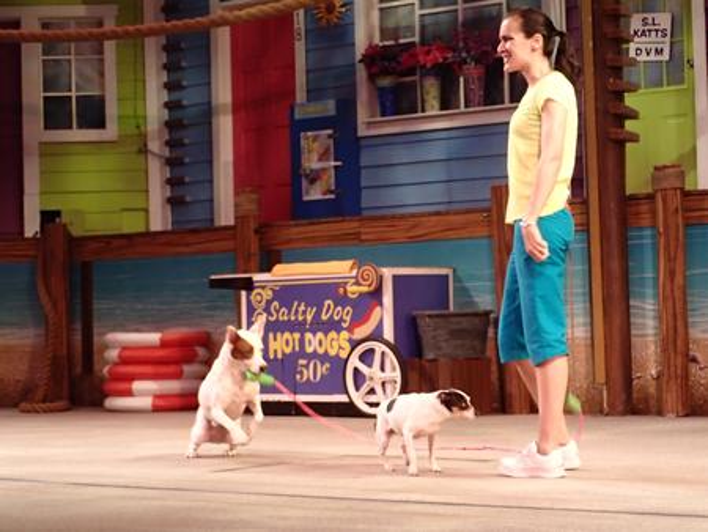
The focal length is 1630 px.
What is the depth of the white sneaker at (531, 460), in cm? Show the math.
Opposite edges: (499, 462), (563, 464)
Actual span across the view ≈ 23.8 cm
Span in the image = √((563 − 499)² + (464 − 462)²) = 64 px
Distance = focal length × actual span ÷ span in the image = 1630 × 23.8 ÷ 64 = 606.2 cm
